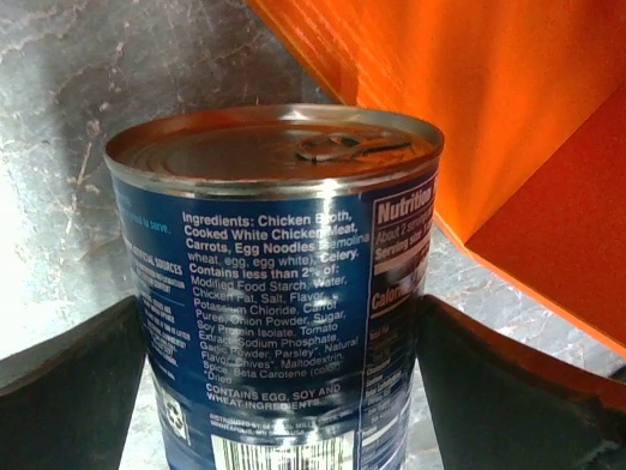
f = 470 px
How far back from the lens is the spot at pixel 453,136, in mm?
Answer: 181mm.
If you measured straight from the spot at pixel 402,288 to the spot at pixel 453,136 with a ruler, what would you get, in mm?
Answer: 92mm.
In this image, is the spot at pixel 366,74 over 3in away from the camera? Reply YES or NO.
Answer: YES.
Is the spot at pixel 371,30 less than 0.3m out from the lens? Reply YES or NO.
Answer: YES.
